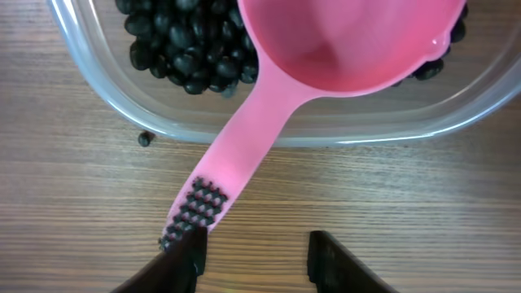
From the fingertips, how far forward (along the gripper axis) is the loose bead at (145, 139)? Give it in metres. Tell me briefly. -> 0.100 m.
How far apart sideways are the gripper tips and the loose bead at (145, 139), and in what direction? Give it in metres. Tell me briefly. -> It comes to 0.080 m to the left.
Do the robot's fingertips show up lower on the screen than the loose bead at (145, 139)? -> Yes.
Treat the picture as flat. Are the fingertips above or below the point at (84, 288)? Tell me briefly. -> The fingertips appear above the point at (84, 288) in the picture.
